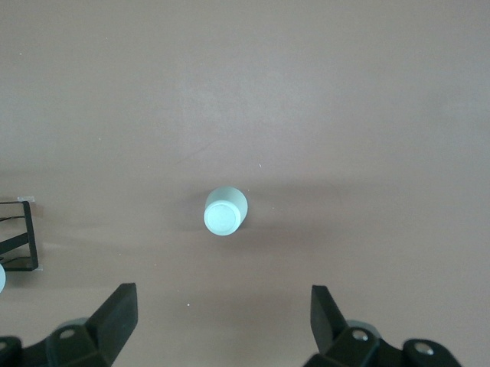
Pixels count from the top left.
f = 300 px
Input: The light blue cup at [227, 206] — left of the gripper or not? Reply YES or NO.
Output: YES
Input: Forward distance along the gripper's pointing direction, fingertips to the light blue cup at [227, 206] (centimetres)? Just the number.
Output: 28.3
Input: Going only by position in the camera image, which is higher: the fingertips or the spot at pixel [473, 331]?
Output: the fingertips
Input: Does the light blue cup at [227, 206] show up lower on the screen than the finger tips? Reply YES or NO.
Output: NO
